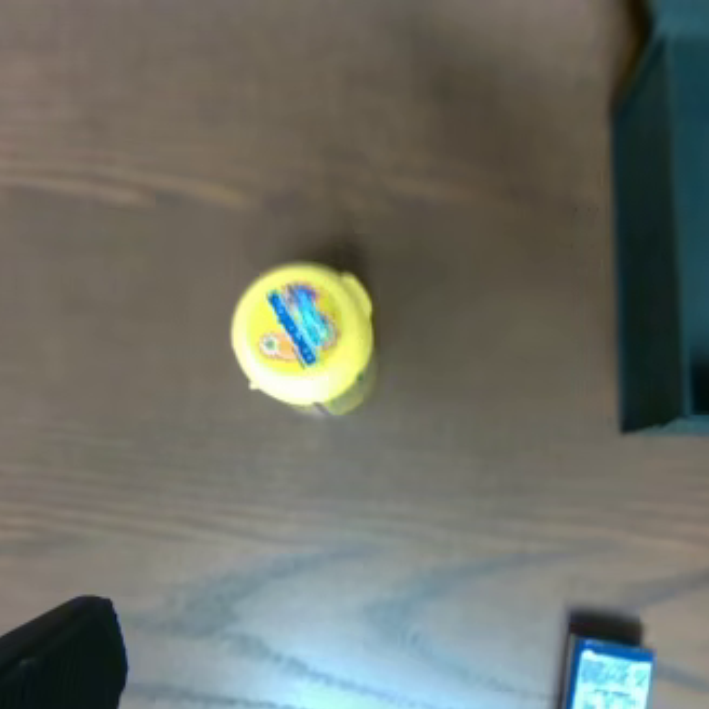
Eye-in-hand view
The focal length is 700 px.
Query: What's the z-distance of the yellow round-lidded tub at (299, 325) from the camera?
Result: 27.9 centimeters
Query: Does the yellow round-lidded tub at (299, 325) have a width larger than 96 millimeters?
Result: no
